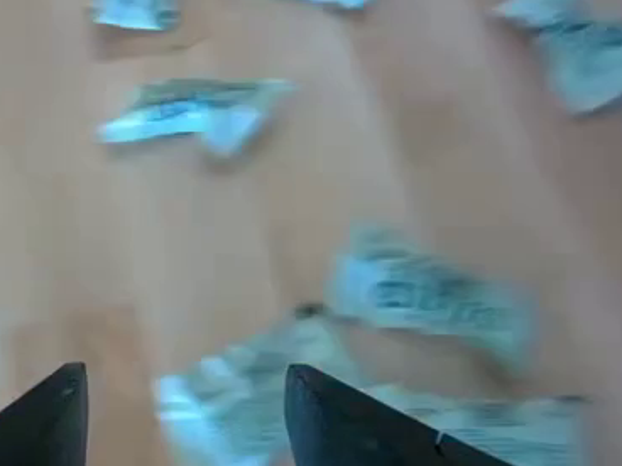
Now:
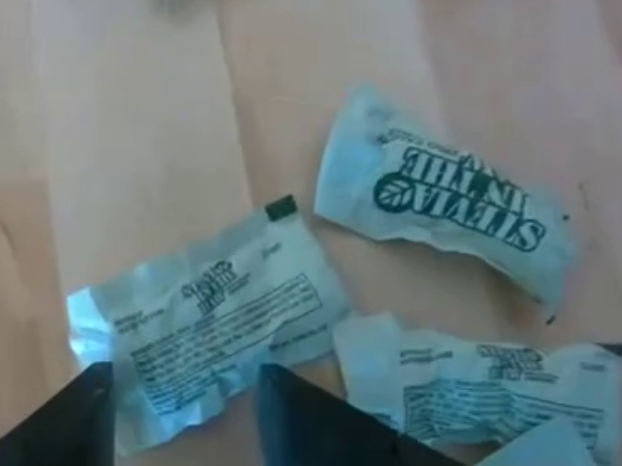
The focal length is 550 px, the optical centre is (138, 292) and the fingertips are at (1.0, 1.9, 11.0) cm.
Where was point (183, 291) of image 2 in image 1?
[241, 373]
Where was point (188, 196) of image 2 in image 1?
[240, 306]
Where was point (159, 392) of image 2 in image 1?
[227, 446]
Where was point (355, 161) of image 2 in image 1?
[357, 275]
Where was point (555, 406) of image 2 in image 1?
[527, 444]
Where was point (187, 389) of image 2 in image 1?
[247, 444]
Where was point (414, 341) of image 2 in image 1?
[416, 402]
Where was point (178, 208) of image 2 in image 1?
[233, 315]
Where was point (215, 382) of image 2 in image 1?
[268, 439]
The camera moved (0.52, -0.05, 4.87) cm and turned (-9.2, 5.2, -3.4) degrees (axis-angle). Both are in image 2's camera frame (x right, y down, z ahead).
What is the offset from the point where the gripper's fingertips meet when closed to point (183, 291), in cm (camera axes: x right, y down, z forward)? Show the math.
Match in image 1: (241, 373)
Lens distortion: small
Without the rotation = (241, 373) rotated by (9.2, -5.2, 3.4) degrees = (187, 288)
Parallax in x = 187 − 183 = 4 px, too small to triangulate
Depth by eye ≈ 10.8 cm
Right of the camera = (x − centre x) × depth / focal length = (183 − 138) × 10.8 / 550 = 0.9 cm
Down from the camera = (y − centre y) × depth / focal length = (291 − 292) × 10.8 / 550 = 0.0 cm
Offset = (right, down, depth) − fingertips = (0.9, 0.0, 10.8) − (1.0, 1.9, 11.0) = (-0.1, -1.9, -0.2) cm
Would the fingertips close on that exact spot? no
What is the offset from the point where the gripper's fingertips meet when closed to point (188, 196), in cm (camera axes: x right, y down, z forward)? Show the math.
Match in image 1: (240, 306)
Lens distortion: small
Without the rotation = (240, 306) rotated by (9.2, -5.2, 3.4) degrees = (191, 222)
Parallax in y = 222 − 196 = 26 px
Pixels from centre = 222 − 292 = -70 px
Depth = (focal length × move down − pixels from centre × move ahead) / parallax = (550 × (-0.05) − (-70) × 4.87) / 26 = (-27.5 − (-340.9)) / 26 = 313.4 / 26 = 12.1 cm
Right of the camera = (x − centre x) × depth / focal length = (188 − 138) × 12.1 / 550 = 1.1 cm
Down from the camera = (y − centre y) × depth / focal length = (196 − 292) × 12.1 / 550 = -2.1 cm
Offset = (right, down, depth) − fingertips = (1.1, -2.1, 12.1) − (1.0, 1.9, 11.0) = (0.1, -4.0, 1.1) cm
Would the fingertips close on that exact spot? no
